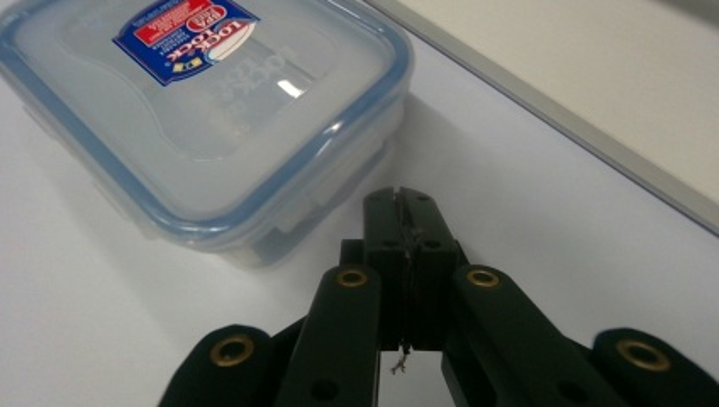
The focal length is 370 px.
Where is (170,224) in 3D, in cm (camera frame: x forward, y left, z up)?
(9.0, 4.6, -0.5)

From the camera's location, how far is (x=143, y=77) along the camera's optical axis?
108mm

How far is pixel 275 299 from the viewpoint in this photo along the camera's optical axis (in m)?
0.128

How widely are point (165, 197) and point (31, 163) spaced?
11.3 centimetres

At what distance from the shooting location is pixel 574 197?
14.2 centimetres

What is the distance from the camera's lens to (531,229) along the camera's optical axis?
0.137m

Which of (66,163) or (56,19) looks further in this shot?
(66,163)

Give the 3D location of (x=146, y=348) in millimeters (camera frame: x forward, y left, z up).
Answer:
(122, 71, -49)

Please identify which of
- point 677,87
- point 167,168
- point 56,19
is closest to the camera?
point 167,168

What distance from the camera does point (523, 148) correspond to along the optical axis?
15.3cm

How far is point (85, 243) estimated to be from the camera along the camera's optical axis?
0.459 ft

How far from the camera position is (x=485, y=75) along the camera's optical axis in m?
0.164

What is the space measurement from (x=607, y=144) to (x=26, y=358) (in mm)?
220

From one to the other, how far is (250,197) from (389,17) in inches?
5.45

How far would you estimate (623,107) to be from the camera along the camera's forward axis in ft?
0.471

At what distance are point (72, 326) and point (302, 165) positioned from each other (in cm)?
10.3

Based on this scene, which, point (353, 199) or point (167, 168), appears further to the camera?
point (353, 199)

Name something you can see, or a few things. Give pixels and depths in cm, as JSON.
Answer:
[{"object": "container", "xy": [204, 111], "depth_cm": 10.3}]
